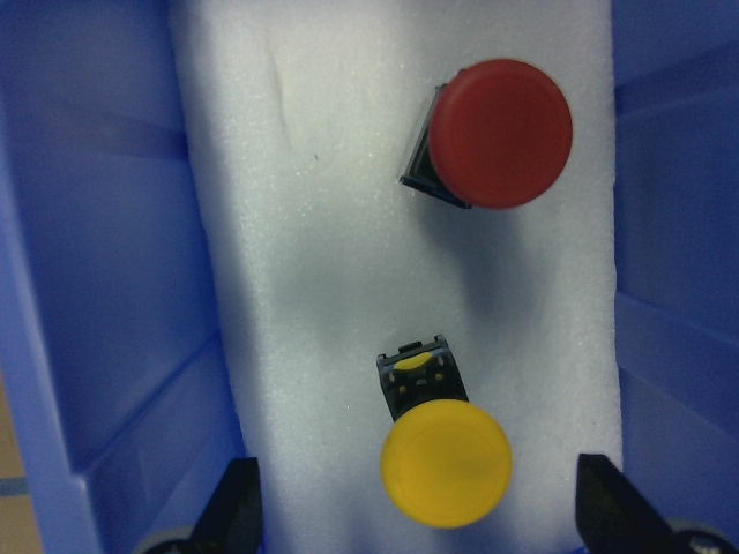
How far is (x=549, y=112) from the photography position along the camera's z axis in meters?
0.14

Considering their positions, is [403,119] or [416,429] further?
[403,119]

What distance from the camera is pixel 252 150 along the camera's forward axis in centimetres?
21.2

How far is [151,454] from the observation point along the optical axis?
0.16 metres

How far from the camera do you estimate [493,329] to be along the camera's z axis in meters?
0.23

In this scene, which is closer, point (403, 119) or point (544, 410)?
point (403, 119)

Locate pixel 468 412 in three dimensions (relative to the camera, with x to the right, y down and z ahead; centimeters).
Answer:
(2.7, 3.8, 15.3)

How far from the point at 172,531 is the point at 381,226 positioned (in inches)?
5.11

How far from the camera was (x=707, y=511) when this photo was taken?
0.597 feet

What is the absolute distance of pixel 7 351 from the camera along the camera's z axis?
4.56 inches

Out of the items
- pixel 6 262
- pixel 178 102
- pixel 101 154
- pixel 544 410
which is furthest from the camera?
pixel 544 410

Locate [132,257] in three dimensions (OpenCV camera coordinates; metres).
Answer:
(-0.072, -0.006, 0.161)

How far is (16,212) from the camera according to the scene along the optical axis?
0.11 m

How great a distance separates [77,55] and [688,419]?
22.3 cm

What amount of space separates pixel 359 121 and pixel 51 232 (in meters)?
0.12

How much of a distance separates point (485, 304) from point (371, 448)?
0.08m

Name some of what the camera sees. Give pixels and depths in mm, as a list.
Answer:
- yellow button (447, 462): 151 mm
- red button (504, 133): 138 mm

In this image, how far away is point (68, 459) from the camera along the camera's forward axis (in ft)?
0.40
